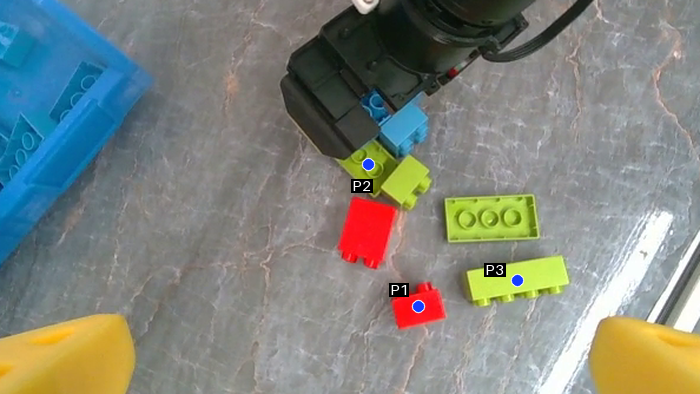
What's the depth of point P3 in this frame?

11.8 inches

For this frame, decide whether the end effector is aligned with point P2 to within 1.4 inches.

no

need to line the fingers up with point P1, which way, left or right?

right

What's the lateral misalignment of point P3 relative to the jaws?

right by 4.1 inches

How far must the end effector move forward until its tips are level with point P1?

6.4 inches

